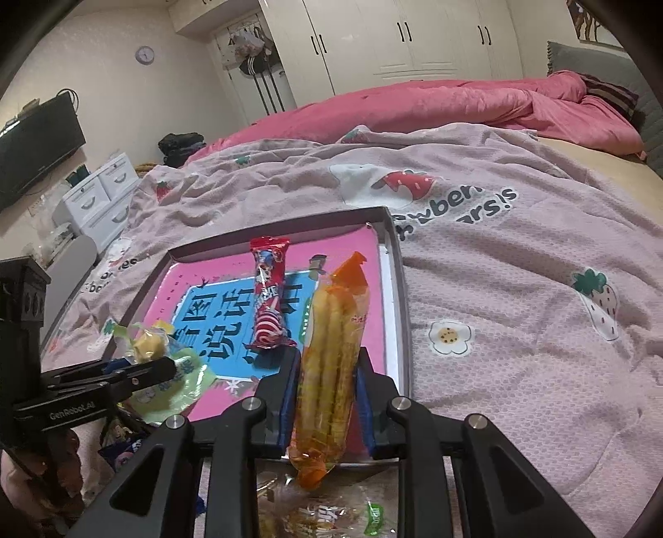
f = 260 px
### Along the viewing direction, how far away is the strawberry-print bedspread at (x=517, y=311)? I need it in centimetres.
approximately 15.2 cm

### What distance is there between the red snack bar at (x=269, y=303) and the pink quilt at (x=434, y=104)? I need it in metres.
approximately 0.648 m

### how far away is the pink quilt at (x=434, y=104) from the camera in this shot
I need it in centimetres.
approximately 48.0 cm

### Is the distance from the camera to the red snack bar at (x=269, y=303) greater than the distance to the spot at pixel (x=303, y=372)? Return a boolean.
true

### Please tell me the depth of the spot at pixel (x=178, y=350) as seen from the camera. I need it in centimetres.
approximately 18.5 cm

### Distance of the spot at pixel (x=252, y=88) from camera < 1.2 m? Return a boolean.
false

